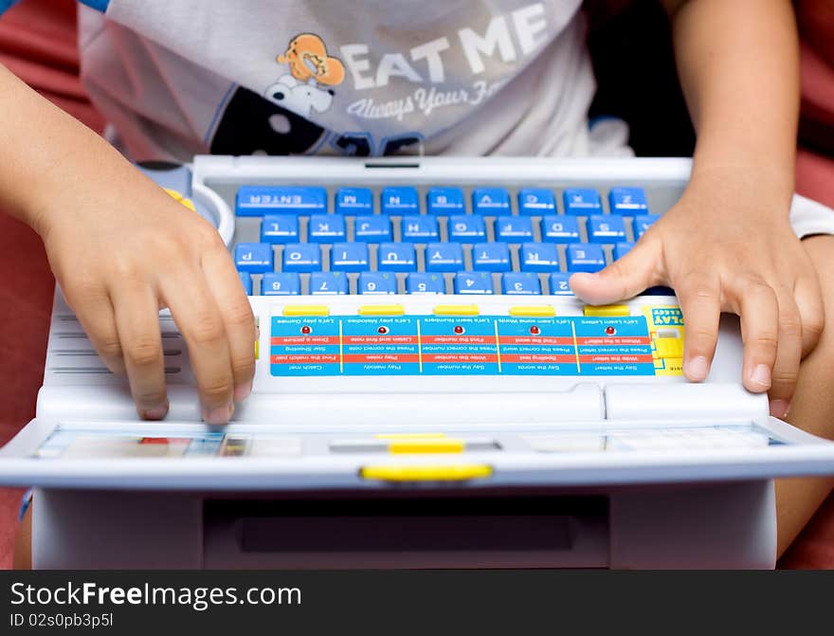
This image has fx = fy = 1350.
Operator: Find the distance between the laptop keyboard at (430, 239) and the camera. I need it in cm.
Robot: I'd estimate 54.6 cm.
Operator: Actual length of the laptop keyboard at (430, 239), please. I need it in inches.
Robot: around 6.8 in
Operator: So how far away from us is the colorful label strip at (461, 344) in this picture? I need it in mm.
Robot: I'd estimate 498 mm.
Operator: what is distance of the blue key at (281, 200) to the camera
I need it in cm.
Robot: Its depth is about 55.7 cm.
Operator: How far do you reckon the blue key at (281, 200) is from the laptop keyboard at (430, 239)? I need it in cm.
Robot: 6.5 cm or so.
